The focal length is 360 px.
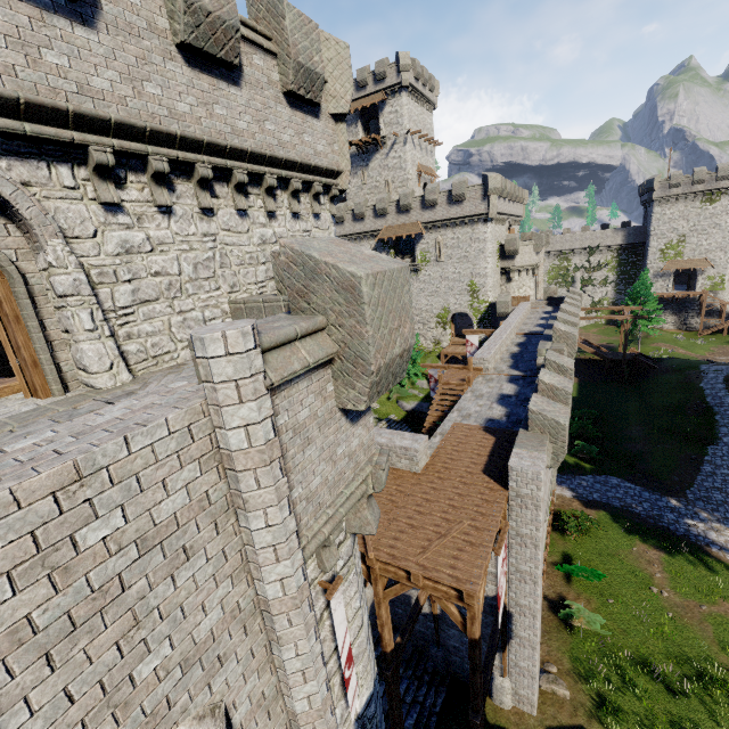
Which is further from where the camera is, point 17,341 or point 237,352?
point 17,341

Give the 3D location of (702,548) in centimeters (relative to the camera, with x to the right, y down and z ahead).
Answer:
(1882, 1025, 2031)

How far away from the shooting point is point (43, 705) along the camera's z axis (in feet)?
8.86

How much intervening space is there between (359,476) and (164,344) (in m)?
4.93

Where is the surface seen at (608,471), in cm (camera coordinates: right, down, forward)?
(1851, 807, 2761)

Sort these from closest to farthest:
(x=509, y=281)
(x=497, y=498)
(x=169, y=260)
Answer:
(x=169, y=260), (x=497, y=498), (x=509, y=281)

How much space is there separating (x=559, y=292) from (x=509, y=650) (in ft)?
219

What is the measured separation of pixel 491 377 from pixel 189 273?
17.9 metres

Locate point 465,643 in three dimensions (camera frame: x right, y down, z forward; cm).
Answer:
(404, 1115, 1459)

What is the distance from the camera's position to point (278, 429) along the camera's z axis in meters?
4.04

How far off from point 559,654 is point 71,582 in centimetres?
2018

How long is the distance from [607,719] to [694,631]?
6426mm

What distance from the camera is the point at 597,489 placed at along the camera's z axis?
2586 cm

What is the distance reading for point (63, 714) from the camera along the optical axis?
9.21ft

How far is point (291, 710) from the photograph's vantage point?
487 centimetres

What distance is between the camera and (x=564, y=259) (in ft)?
215

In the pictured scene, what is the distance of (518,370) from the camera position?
22031 mm

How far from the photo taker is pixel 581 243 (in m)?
63.2

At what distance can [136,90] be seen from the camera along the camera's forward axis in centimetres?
641

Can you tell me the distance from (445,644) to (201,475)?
16.3m

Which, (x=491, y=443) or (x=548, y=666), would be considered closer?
(x=491, y=443)

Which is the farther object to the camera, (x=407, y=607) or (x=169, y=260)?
(x=407, y=607)

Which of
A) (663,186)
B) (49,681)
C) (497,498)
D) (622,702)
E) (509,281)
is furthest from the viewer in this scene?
(663,186)
